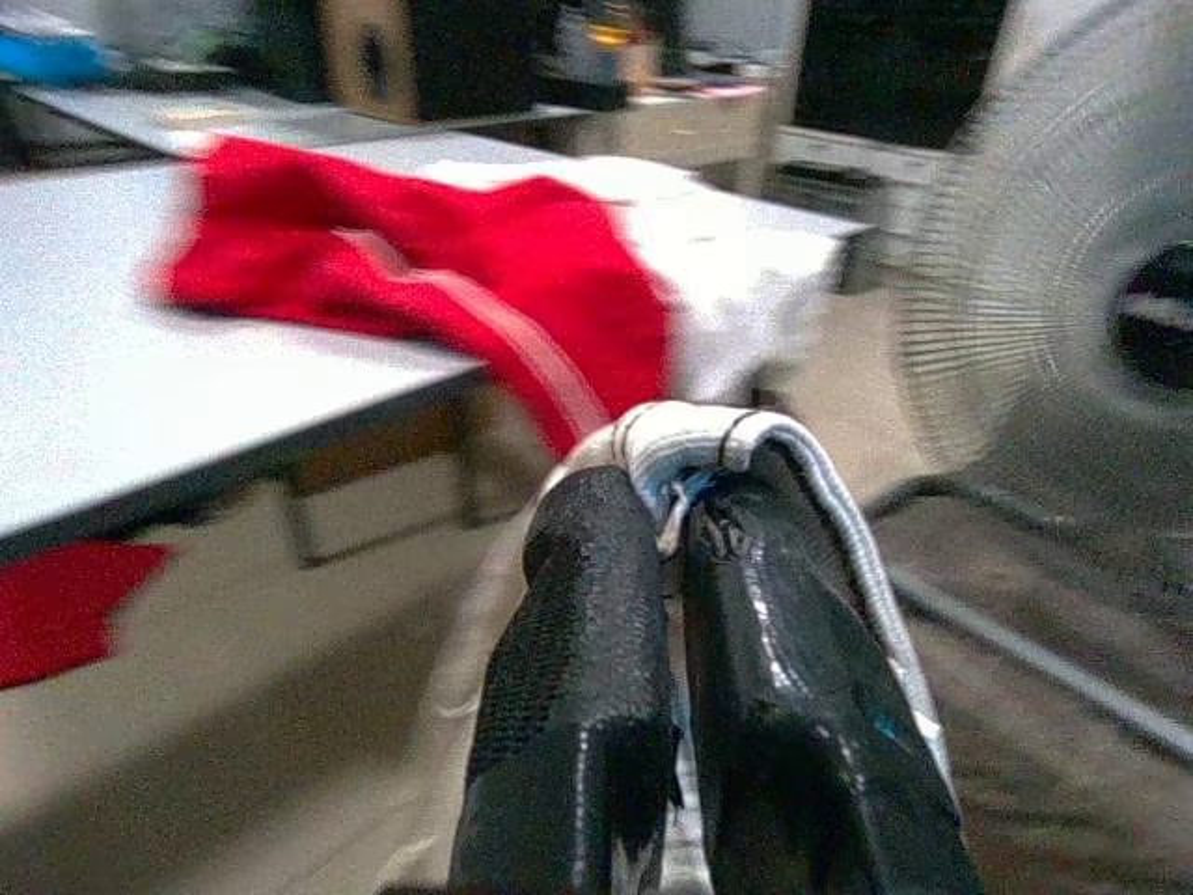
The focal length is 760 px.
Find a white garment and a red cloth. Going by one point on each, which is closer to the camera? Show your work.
White garment: pixel (748, 288), depth ≈ 58.3 cm
Red cloth: pixel (515, 275), depth ≈ 49.6 cm
Comparison: 49.6 < 58.3
Closer to the camera: red cloth
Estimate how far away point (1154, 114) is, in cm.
49.6
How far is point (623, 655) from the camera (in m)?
0.061
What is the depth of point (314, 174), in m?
0.509
